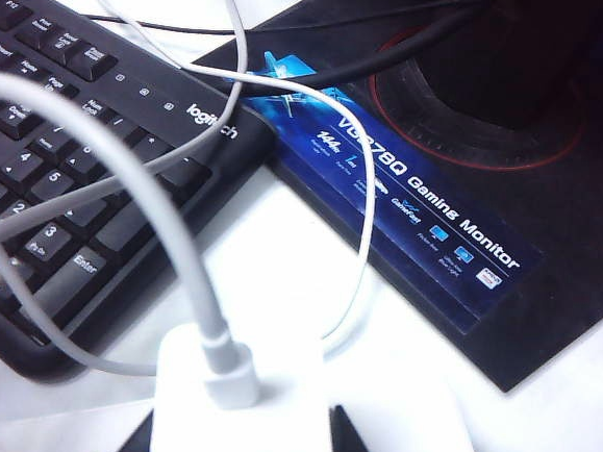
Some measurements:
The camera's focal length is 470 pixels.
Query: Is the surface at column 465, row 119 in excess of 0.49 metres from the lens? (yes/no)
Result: No.
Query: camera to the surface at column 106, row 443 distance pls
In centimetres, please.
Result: 15.5 centimetres.
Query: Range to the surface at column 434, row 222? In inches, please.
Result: 8.4 inches.
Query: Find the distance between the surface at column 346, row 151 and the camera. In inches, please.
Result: 9.2 inches.
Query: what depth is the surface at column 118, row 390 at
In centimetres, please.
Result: 17.5 centimetres.
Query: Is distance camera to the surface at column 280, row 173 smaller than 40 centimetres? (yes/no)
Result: Yes.
